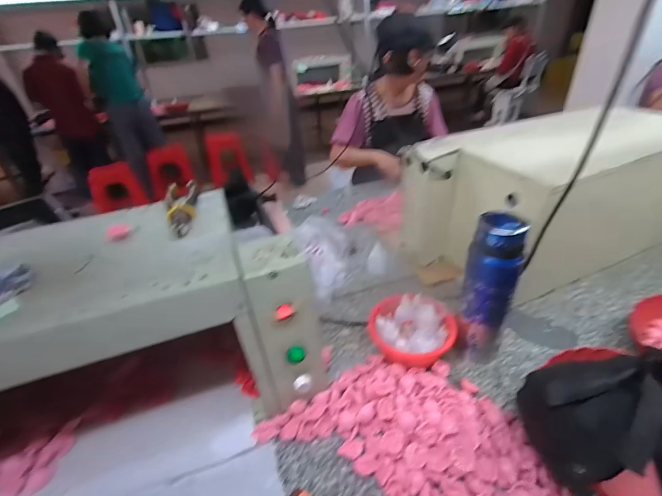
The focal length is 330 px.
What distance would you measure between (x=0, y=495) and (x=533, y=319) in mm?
937

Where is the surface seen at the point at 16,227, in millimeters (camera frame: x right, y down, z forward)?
(-1155, -77, 1210)

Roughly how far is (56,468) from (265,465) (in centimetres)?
32.6

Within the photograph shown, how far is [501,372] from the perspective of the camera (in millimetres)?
582

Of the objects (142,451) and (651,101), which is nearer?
(142,451)

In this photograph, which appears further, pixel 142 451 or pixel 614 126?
pixel 614 126

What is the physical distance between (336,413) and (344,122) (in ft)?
4.016

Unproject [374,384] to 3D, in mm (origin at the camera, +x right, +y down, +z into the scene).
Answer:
(71, 223, 540)

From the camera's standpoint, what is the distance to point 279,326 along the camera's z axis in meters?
0.451

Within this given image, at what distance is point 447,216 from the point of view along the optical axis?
77.6cm

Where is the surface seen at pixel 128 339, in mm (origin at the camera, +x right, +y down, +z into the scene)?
(-301, 136, 489)

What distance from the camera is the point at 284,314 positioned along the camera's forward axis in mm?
424

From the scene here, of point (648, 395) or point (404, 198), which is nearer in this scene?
point (648, 395)

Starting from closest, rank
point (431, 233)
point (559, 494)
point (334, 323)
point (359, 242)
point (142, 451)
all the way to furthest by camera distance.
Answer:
point (559, 494) < point (142, 451) < point (334, 323) < point (431, 233) < point (359, 242)

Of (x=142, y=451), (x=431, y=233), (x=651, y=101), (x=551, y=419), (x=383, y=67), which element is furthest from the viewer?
(x=651, y=101)

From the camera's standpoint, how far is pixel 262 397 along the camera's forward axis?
51.8 centimetres

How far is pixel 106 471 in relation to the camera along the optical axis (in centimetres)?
48.6

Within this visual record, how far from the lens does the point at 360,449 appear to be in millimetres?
482

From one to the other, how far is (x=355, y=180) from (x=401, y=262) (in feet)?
3.213

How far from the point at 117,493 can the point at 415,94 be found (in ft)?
5.021

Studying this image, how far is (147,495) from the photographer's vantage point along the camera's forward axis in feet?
1.495

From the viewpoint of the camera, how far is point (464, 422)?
472 millimetres

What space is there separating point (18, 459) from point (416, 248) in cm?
80.3
